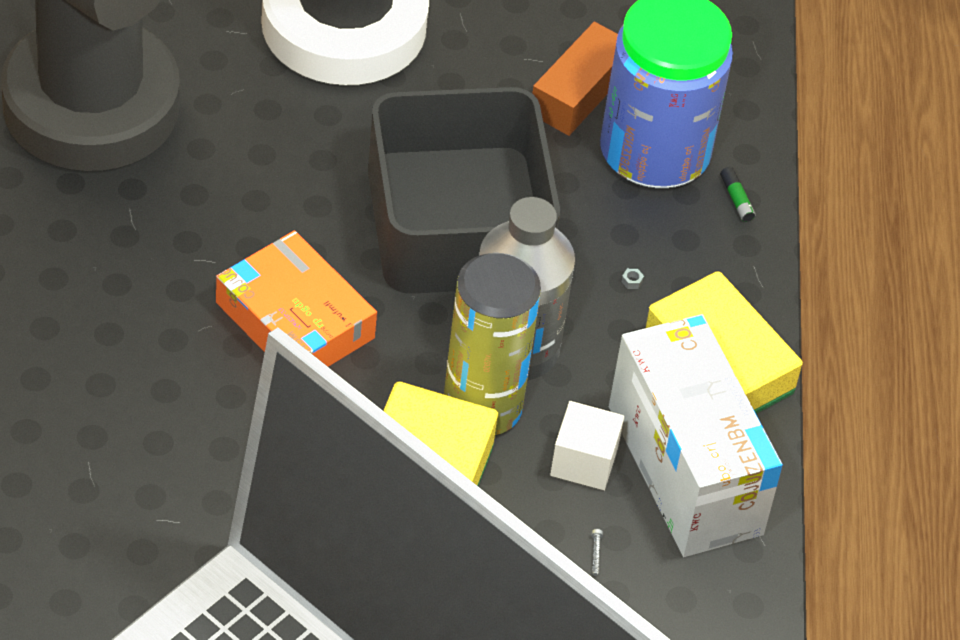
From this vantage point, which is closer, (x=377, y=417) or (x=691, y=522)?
(x=377, y=417)

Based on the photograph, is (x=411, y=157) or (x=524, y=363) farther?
(x=411, y=157)

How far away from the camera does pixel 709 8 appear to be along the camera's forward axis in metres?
2.123

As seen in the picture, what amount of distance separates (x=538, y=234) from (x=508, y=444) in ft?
0.493

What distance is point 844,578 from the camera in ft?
10.284

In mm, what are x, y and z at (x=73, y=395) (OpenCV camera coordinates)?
(-267, 50, 2030)

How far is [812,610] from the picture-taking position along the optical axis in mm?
3107

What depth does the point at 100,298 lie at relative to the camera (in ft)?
6.832

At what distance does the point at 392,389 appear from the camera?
2054mm

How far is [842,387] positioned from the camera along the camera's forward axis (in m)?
3.289

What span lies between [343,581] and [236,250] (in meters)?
0.324

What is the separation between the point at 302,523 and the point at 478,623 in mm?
142

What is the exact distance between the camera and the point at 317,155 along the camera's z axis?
2178 millimetres

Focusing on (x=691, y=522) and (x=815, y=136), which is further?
(x=815, y=136)

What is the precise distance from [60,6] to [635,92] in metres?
0.394

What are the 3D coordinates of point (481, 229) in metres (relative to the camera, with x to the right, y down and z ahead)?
(0.001, -0.061, 2.066)

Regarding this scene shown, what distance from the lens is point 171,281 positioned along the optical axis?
2096 millimetres
